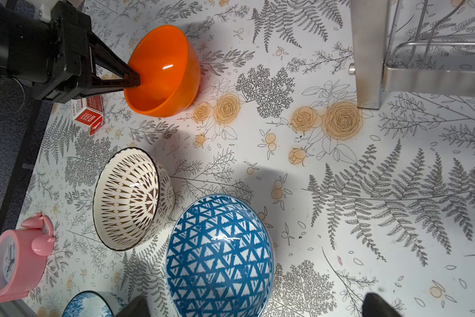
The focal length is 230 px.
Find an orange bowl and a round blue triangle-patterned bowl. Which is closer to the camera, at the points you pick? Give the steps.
Orange bowl: at (163, 59), depth: about 33.1 cm
Round blue triangle-patterned bowl: at (219, 248), depth: about 26.3 cm
Depths: 26.3 < 33.1
Closer to the camera: round blue triangle-patterned bowl
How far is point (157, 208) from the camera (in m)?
0.250
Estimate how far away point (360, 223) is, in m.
0.219
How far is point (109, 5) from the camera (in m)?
0.479
